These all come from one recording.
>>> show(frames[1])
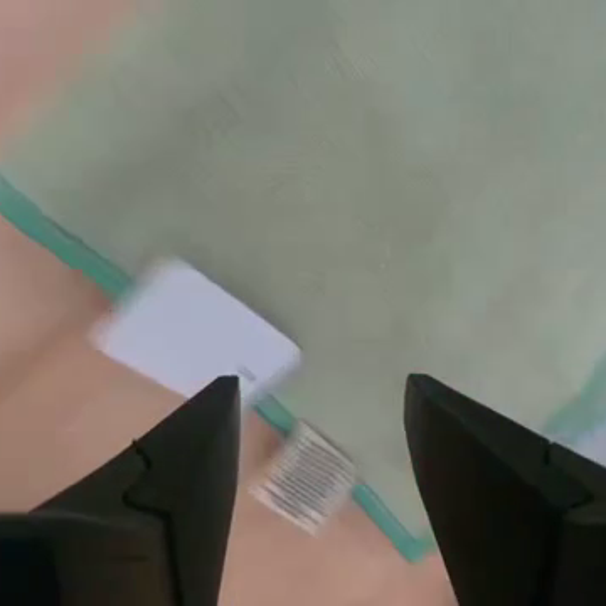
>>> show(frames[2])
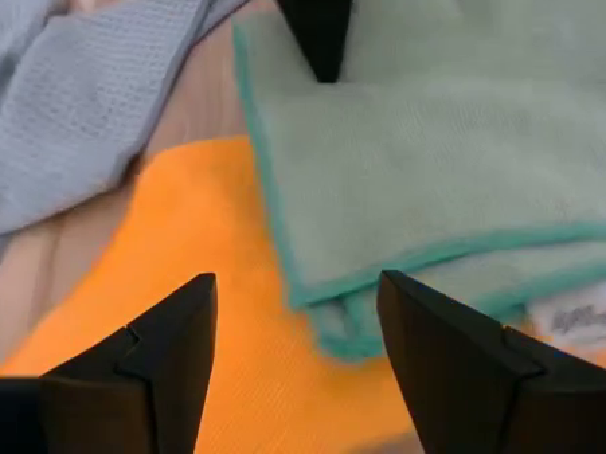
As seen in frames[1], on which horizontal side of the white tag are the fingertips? right
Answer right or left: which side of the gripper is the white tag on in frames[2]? right
